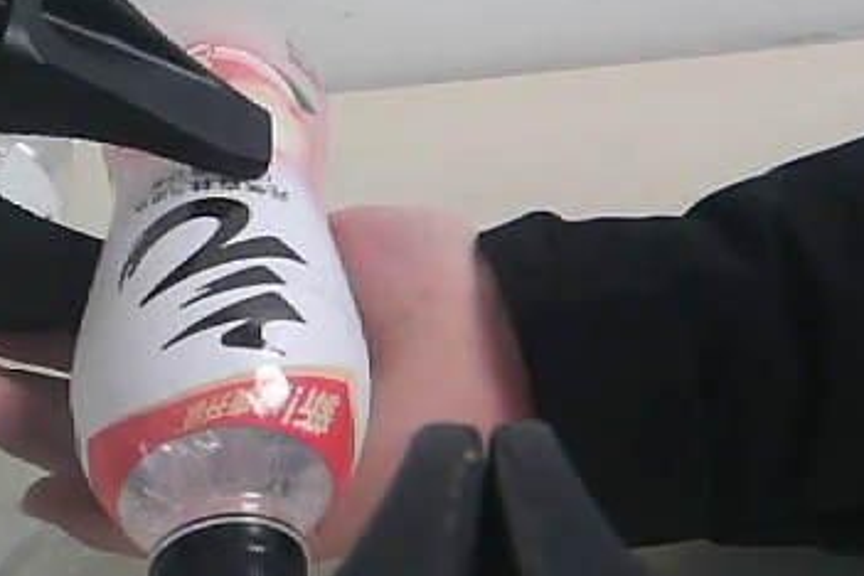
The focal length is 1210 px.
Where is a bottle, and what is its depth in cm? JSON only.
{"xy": [222, 387], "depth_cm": 21.0}
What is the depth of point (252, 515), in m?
0.20
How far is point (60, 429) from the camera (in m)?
0.27
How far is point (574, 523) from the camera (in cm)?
9.5
